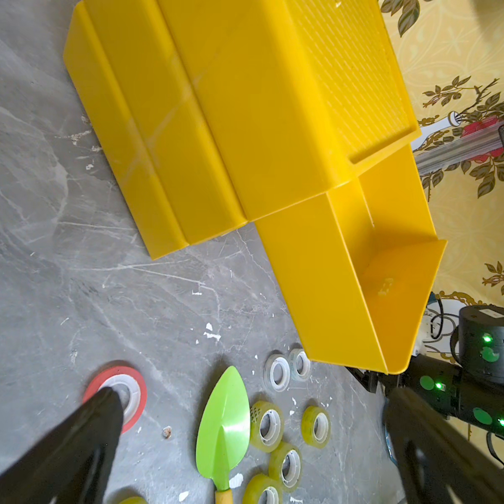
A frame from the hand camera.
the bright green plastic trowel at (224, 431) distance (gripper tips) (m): 0.262
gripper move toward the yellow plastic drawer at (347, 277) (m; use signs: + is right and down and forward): [0.054, -0.002, 0.070]
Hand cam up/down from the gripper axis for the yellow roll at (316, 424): down
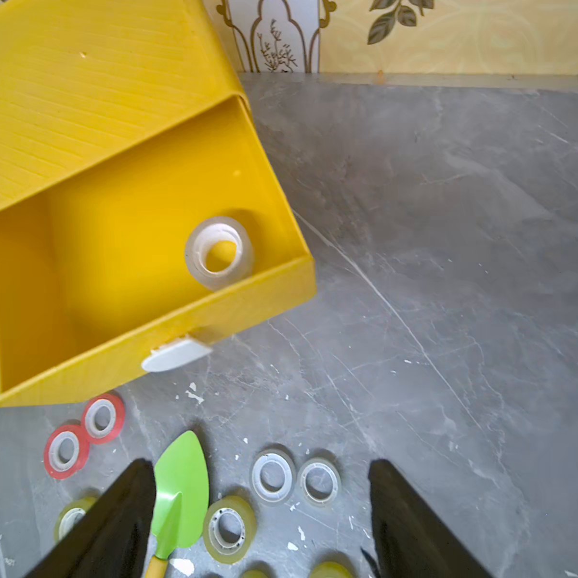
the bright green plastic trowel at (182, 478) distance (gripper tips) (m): 0.289
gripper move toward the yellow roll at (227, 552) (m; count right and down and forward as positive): [-0.027, 0.254, 0.108]
